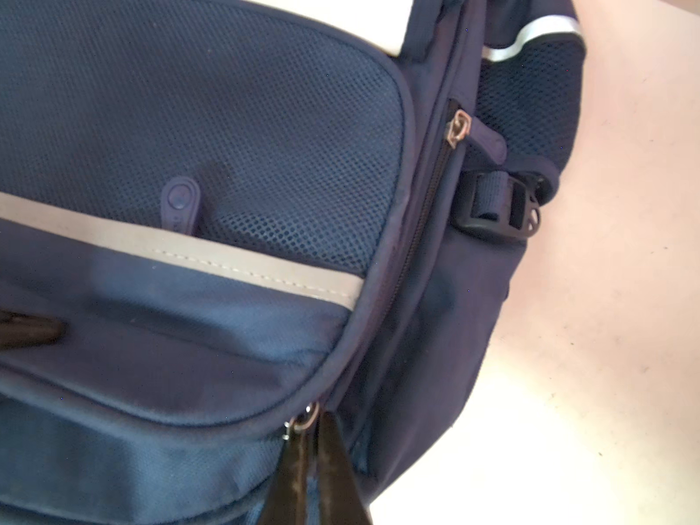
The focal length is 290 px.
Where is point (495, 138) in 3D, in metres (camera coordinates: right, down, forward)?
(0.068, -0.055, 0.147)

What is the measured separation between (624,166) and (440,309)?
0.557ft

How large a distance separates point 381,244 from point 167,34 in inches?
4.32

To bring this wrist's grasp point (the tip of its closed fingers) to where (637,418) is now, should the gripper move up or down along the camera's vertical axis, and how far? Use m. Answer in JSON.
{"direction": "down", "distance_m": 0.027}

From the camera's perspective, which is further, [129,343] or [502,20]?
[502,20]

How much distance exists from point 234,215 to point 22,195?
78mm

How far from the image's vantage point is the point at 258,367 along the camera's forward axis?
0.081m

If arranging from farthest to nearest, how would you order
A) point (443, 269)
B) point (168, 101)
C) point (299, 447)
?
point (443, 269)
point (168, 101)
point (299, 447)

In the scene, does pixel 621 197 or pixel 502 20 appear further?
pixel 621 197

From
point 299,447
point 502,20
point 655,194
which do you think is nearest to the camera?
point 299,447

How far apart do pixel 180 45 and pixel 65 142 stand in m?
0.053

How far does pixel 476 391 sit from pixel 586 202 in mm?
130

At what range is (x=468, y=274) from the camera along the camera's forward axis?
13.6cm

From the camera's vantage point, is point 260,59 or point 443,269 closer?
point 260,59

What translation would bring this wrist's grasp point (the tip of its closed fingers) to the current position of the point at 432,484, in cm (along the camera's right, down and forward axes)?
(6.0, 7.2, 8.6)

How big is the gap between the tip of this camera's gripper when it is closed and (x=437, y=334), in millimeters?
61

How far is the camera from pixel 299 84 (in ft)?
0.337

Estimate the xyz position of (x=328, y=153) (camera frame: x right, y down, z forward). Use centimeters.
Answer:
(-0.8, -3.4, 9.8)

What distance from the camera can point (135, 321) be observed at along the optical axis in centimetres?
8.3

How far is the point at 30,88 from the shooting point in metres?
0.096

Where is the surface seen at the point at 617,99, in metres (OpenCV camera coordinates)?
(0.172, -0.099, 0.214)

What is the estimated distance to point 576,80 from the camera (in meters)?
0.160

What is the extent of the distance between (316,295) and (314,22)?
0.096 metres

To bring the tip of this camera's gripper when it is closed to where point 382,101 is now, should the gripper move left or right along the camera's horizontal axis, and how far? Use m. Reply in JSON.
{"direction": "right", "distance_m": 0.024}

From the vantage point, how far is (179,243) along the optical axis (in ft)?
0.273

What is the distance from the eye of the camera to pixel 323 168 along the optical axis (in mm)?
96

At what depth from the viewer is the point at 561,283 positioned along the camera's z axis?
0.637ft
